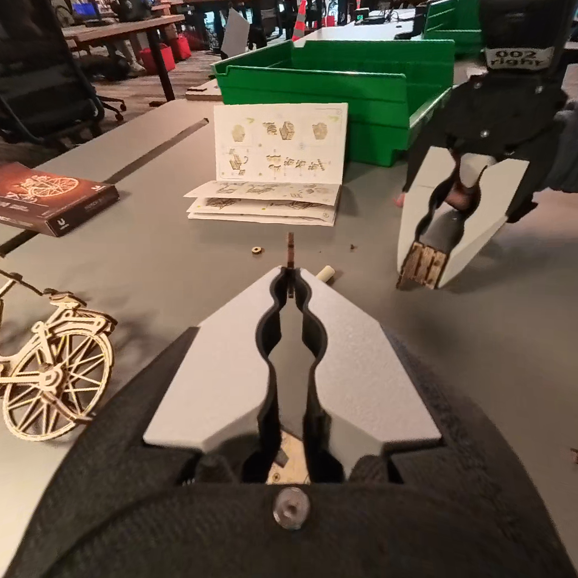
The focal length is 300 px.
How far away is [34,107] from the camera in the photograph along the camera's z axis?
164.0 cm

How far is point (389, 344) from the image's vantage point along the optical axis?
0.088 m

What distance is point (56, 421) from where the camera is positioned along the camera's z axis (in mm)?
174

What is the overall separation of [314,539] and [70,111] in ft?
7.759

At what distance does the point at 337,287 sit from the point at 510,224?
0.192m

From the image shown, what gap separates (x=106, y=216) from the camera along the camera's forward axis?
36.6 cm

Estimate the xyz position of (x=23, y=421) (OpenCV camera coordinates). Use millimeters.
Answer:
(-153, 77, 176)

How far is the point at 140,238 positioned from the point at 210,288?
12.1 cm

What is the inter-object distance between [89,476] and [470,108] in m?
0.302

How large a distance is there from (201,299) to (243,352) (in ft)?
0.594

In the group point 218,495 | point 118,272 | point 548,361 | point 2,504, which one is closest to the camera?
point 218,495

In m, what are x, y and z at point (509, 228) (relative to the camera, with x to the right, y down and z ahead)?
(0.214, -0.057, 0.292)

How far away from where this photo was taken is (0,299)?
0.228 metres

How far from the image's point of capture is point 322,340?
0.094 m

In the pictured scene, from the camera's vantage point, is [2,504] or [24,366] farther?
[24,366]

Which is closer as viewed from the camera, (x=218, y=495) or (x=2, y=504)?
(x=218, y=495)

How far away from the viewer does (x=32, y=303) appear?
0.876ft

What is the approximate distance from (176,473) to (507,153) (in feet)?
0.915

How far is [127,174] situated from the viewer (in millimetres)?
450

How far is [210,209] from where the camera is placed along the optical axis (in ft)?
1.130

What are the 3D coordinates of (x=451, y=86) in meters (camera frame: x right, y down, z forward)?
(0.249, -0.308, 0.474)

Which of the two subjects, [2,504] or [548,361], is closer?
[2,504]

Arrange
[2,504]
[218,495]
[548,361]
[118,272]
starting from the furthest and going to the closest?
1. [118,272]
2. [548,361]
3. [2,504]
4. [218,495]
